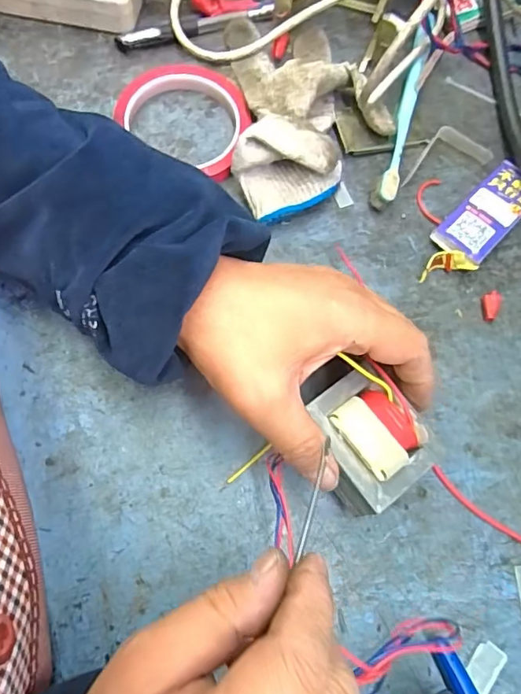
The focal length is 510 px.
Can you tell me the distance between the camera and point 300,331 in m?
0.24

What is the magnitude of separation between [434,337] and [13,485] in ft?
0.89

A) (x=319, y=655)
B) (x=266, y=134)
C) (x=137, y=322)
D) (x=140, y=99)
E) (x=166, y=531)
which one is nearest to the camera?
(x=319, y=655)

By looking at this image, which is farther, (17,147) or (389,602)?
(389,602)

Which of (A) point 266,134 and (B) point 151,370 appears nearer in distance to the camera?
(B) point 151,370

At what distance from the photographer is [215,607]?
0.606 ft

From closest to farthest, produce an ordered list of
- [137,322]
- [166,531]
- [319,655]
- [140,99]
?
[319,655] → [137,322] → [166,531] → [140,99]

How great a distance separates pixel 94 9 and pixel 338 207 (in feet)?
0.78

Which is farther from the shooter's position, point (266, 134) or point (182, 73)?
point (182, 73)

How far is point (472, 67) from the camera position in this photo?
1.393ft

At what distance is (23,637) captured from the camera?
0.654 ft

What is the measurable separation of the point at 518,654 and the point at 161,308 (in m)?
0.28

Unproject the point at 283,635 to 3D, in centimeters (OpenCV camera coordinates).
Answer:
(0.7, 9.4, 16.4)

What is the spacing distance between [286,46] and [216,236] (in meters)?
0.24

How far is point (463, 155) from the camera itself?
39.5cm

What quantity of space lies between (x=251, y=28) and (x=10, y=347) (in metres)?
0.30

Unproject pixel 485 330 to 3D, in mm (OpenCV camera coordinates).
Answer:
(152, -11, 357)

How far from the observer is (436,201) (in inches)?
15.12

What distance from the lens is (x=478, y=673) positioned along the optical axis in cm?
28.8

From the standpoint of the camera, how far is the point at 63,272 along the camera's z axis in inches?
9.96

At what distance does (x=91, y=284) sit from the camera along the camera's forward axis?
0.25 m

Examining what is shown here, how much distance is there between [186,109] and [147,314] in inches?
8.56

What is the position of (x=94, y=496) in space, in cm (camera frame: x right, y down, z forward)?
(-10.0, 9.0, 29.8)
